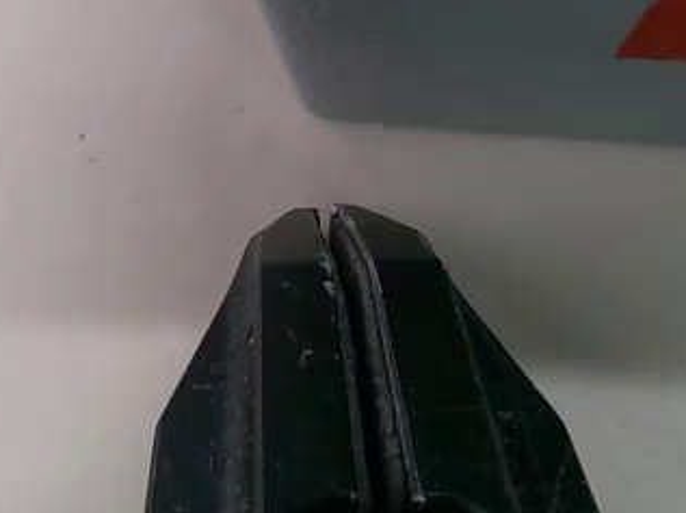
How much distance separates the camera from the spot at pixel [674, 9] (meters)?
Approximately 0.068 m
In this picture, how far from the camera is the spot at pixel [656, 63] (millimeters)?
Approximately 77 mm
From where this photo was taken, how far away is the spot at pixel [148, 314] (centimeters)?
Approximately 10.1 cm
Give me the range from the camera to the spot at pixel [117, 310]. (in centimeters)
Approximately 10.1 cm
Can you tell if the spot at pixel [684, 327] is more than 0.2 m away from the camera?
Nope
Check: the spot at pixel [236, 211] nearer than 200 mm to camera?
Yep
